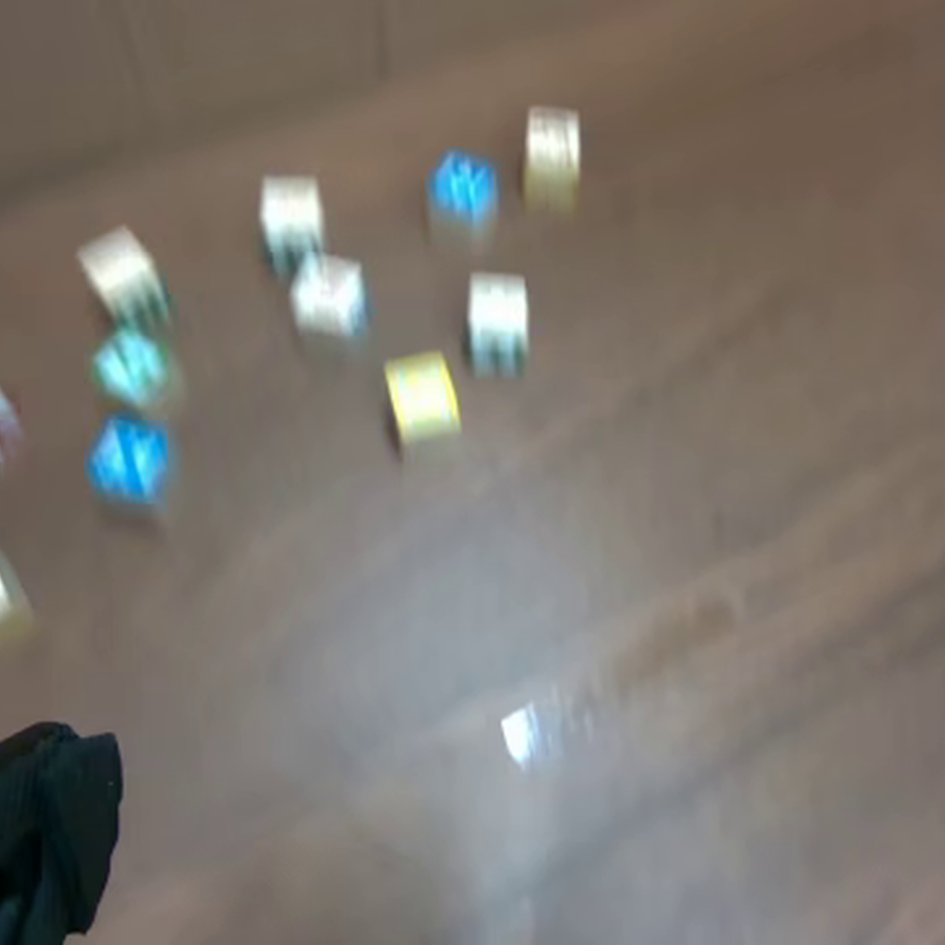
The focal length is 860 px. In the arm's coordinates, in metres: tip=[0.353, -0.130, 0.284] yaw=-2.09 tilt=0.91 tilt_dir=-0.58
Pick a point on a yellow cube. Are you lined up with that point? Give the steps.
Yellow cube: pixel (418, 379)
Where the gripper would land if it went straight down: (445, 854)
Error right in the image ≈ -0.024 m
Error up in the image ≈ 0.213 m
Image right, in the arm's axes = (cos(yaw), sin(yaw)) = (cos(-2.09), sin(-2.09)) = (-0.496, -0.868)
Image up, in the arm's axes = (-sin(yaw), cos(yaw)) = (0.868, -0.496)
Move = error right · image right + error up · image up = -0.024 · (-0.496, -0.868) + 0.213 · (0.868, -0.496) = (0.197, -0.085) m
Goal = tip + move = (0.353, -0.130) + (0.197, -0.085) = (0.550, -0.215) m
Length of the move = √(0.197² + (-0.085)²) = 0.215 m
Lined up (within 0.02 m)? 0.215 ≥ 0.02, so no
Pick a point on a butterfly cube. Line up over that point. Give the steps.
Butterfly cube: pixel (290, 206)
Where the gripper would land if it went straight down: (445, 854)
Error right in the image ≈ -0.099 m
Error up in the image ≈ 0.318 m
Image right, in the arm's axes = (cos(yaw), sin(yaw)) = (cos(-2.09), sin(-2.09)) = (-0.496, -0.868)
Image up, in the arm's axes = (-sin(yaw), cos(yaw)) = (0.868, -0.496)
Move = error right · image right + error up · image up = -0.099 · (-0.496, -0.868) + 0.318 · (0.868, -0.496) = (0.325, -0.072) m
Goal = tip + move = (0.353, -0.130) + (0.325, -0.072) = (0.678, -0.202) m
Length of the move = √(0.325² + (-0.072)²) = 0.333 m
Lined up before the move (within 0.02 m)? 0.333 ≥ 0.02, so no
